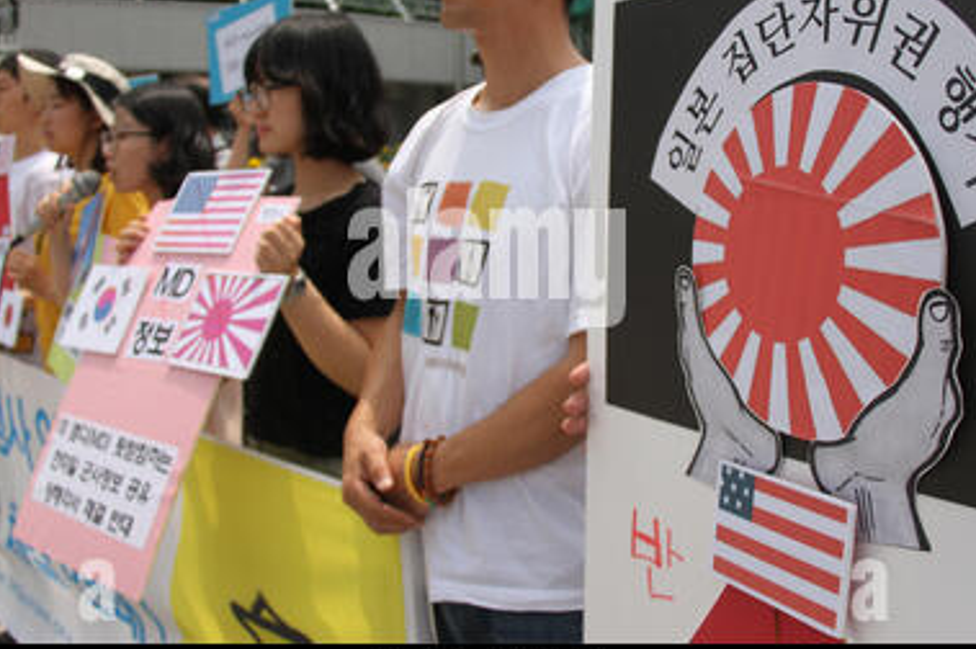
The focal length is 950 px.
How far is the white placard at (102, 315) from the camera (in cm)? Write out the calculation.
Edge pixels: (118, 265), (80, 353)
True span ~ 19.3 cm
Apparent span = sqrt((118 - 80)**2 + (353 - 265)**2) = 96 px
Distance from the camera = focal length * true span / apparent span = 950 * 19.3 / 96 = 191.0 cm
